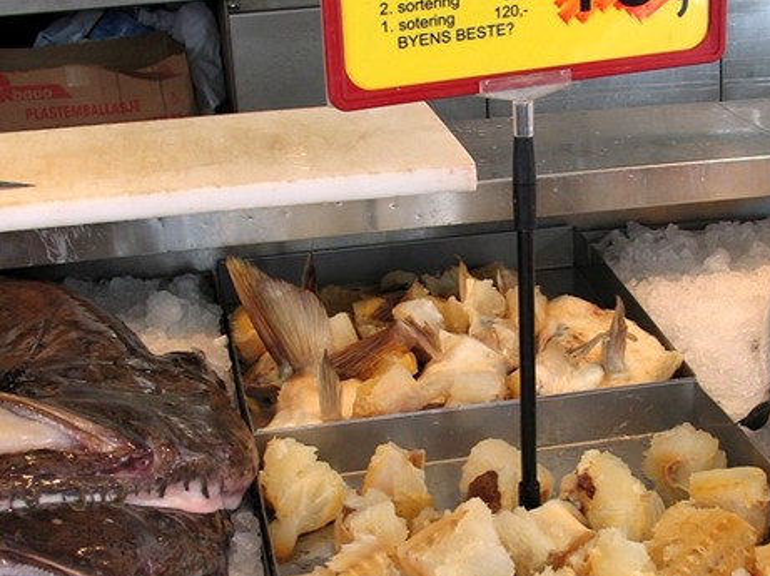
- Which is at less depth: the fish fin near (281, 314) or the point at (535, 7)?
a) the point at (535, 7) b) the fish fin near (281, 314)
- a
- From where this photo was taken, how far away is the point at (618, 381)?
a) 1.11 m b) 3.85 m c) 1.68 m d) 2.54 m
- c
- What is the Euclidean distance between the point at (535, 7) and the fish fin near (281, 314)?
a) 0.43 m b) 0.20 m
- a
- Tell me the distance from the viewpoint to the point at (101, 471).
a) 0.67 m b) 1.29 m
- b
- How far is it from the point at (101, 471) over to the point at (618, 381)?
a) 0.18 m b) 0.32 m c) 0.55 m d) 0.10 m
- c
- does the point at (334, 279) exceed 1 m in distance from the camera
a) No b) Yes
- b
